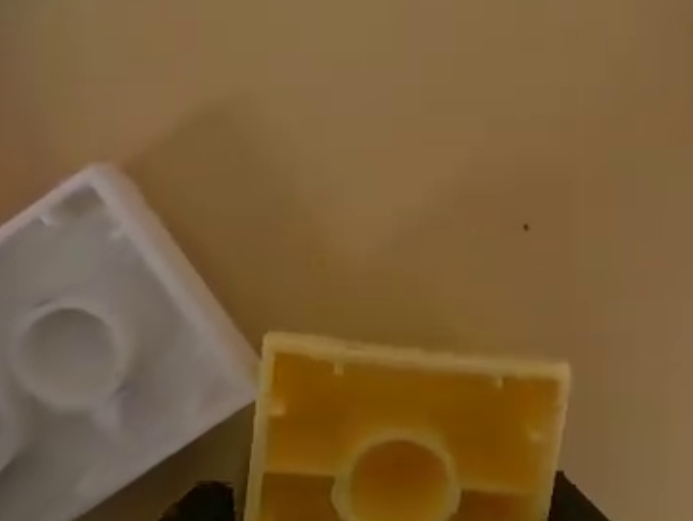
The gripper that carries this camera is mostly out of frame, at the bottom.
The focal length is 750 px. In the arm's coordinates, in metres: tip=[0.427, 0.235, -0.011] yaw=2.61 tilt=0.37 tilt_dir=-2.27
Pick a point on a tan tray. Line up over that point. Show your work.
Tan tray: pixel (515, 66)
Spot straight below the gripper: (381, 518)
Gap right in the picture ≈ 0.018 m
Gap up in the picture ≈ 0.056 m
Picture right, in the arm's axes = (cos(yaw), sin(yaw)) = (cos(2.61), sin(2.61)) = (-0.862, 0.507)
Picture up, in the arm's axes = (-sin(yaw), cos(yaw)) = (-0.507, -0.862)
Move = gap right × picture right + gap up × picture up = 0.018 × (-0.862, 0.507) + 0.056 × (-0.507, -0.862) = (-0.044, -0.039) m
Target = tip + move = (0.427, 0.235) + (-0.044, -0.039) = (0.383, 0.196) m
Length of the move = √((-0.044)² + (-0.039)²) = 0.059 m
Lined up already (within 0.02 m)? 0.059 ≥ 0.02, so no
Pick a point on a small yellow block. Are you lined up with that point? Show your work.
Small yellow block: pixel (404, 400)
Spot straight below the gripper: (381, 518)
Gap right in the picture ≈ 0.002 m
Gap up in the picture ≈ 0.019 m
Picture right, in the arm's axes = (cos(yaw), sin(yaw)) = (cos(2.61), sin(2.61)) = (-0.862, 0.507)
Picture up, in the arm's axes = (-sin(yaw), cos(yaw)) = (-0.507, -0.862)
Move = gap right × picture right + gap up × picture up = 0.002 × (-0.862, 0.507) + 0.019 × (-0.507, -0.862) = (-0.011, -0.015) m
Target = tip + move = (0.427, 0.235) + (-0.011, -0.015) = (0.416, 0.220) m
Length of the move = √((-0.011)² + (-0.015)²) = 0.019 m
Lined up (within 0.02 m)? 0.019 < 0.02, so yes
